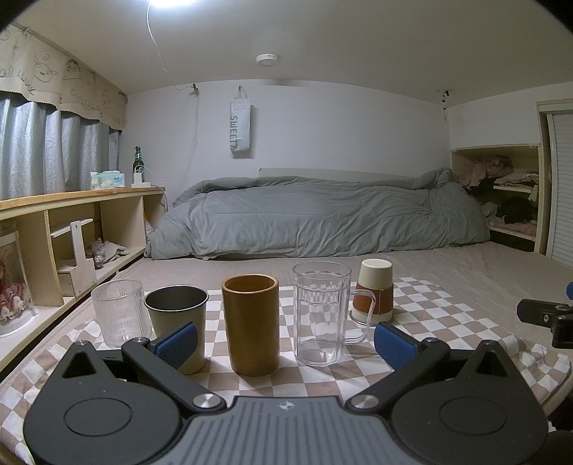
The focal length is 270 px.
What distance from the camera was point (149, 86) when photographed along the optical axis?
1207 mm

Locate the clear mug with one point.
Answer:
(321,313)

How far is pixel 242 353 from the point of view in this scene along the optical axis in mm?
316

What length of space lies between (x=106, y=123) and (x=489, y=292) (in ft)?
6.341

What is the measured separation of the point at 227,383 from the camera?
1.010 ft

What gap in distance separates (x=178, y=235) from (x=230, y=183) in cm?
46.3

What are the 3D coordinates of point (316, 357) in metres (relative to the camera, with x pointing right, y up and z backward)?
(0.041, -0.132, -0.346)

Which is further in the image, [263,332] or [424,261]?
[424,261]

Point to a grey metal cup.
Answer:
[178,316]

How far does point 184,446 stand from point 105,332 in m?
0.303

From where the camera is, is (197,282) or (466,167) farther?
(466,167)

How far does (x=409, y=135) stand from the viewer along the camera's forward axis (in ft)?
5.008

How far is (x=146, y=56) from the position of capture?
856 millimetres

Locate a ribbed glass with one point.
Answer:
(120, 313)

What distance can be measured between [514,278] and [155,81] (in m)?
2.044

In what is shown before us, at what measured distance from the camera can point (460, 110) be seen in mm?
1376

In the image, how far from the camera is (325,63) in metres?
1.125

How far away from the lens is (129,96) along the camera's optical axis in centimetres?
124.4

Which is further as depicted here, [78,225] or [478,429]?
[78,225]

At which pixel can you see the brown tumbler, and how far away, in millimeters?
(250, 324), 304 millimeters

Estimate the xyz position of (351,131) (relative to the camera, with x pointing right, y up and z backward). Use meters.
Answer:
(0.410, 0.802, -1.491)
